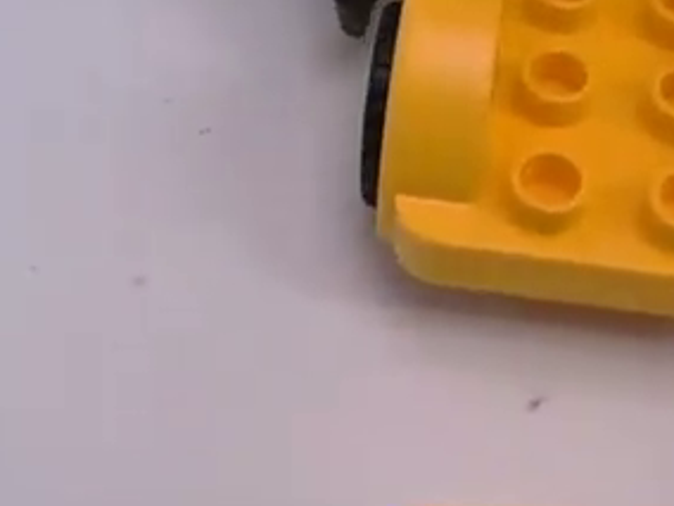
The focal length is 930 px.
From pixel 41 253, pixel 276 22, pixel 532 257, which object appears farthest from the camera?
pixel 276 22

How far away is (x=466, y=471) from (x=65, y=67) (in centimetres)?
8.7

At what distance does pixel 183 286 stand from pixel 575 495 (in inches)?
2.30

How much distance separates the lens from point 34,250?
13.1cm

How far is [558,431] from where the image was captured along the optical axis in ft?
0.378

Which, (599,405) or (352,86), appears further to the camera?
(352,86)

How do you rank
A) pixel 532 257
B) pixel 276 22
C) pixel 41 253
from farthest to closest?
pixel 276 22
pixel 41 253
pixel 532 257

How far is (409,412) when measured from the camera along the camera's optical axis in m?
0.117

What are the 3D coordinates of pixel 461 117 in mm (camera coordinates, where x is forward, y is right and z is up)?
(108, 14, 15)

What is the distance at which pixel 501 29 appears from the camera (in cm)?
12.1

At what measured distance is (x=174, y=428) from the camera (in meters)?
0.117

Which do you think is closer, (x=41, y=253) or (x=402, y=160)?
(x=402, y=160)

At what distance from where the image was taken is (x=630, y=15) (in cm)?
12.4

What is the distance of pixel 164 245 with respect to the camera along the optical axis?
0.131m

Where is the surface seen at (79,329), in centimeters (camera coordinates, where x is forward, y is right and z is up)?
(12.4, -3.3, -1.0)

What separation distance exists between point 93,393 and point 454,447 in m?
0.046

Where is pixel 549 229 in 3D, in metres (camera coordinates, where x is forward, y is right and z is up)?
(0.108, 0.025, 0.003)

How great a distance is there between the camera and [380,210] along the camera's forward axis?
114mm

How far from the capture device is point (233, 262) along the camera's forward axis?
13.0 centimetres

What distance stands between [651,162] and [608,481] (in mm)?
40

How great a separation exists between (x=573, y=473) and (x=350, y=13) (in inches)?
2.90

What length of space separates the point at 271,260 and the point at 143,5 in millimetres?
52
